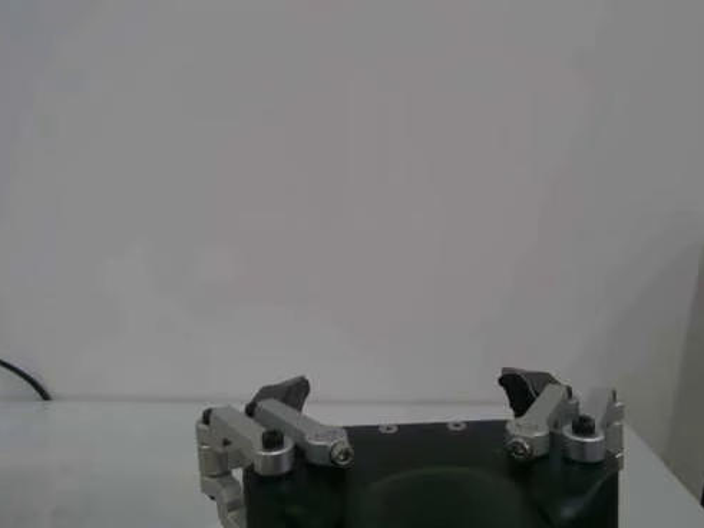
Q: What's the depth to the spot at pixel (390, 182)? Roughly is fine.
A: 54 centimeters.
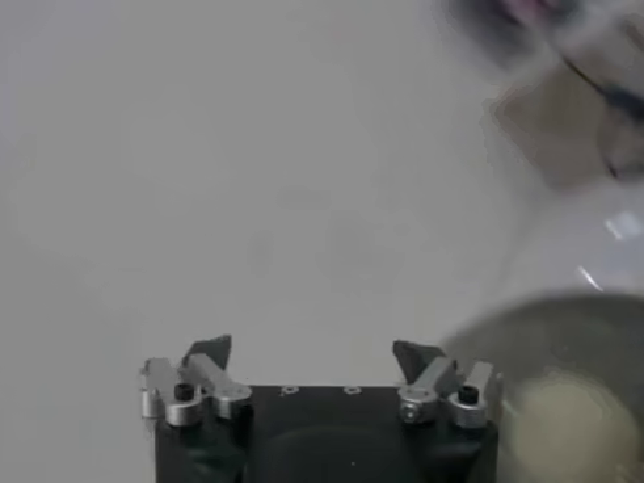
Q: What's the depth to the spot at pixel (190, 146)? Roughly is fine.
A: 59 centimeters.
